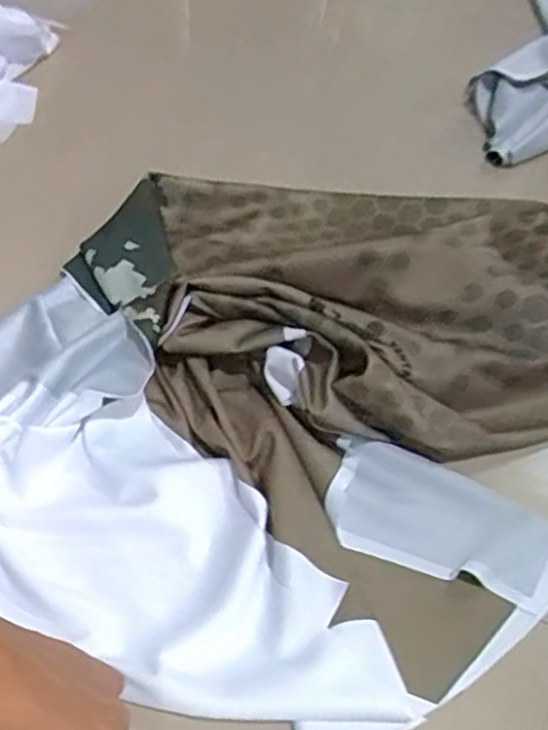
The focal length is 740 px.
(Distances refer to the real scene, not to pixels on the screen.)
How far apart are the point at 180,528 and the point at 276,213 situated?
0.962 feet

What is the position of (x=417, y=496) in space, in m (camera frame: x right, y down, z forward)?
(0.080, 0.078, 0.434)

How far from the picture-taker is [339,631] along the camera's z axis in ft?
1.188

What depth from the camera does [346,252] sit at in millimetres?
497

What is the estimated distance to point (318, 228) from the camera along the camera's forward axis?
60.3cm

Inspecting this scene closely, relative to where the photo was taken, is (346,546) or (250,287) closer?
(346,546)

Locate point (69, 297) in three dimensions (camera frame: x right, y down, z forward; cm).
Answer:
(-14.7, -4.6, 53.3)

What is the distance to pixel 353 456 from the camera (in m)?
0.447

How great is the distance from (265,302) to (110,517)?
0.166 metres

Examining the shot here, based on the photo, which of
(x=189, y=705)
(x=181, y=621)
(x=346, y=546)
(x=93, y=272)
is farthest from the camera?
(x=93, y=272)

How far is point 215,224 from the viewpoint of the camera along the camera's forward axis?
60.5 cm

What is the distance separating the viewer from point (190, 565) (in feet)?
1.294

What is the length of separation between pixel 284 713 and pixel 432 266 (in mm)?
287

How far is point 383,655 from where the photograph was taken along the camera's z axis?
0.361 m

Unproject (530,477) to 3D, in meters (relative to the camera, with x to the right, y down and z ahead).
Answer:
(0.156, 0.073, 0.479)

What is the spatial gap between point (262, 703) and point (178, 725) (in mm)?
43

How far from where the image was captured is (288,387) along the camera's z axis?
1.476ft

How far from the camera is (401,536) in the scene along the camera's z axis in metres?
0.415

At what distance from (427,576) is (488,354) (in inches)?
5.90

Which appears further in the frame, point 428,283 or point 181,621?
point 428,283

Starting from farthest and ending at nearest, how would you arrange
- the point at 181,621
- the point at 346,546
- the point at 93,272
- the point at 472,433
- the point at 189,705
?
1. the point at 93,272
2. the point at 472,433
3. the point at 346,546
4. the point at 181,621
5. the point at 189,705

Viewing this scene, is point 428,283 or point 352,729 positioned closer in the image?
point 352,729

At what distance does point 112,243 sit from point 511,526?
327mm
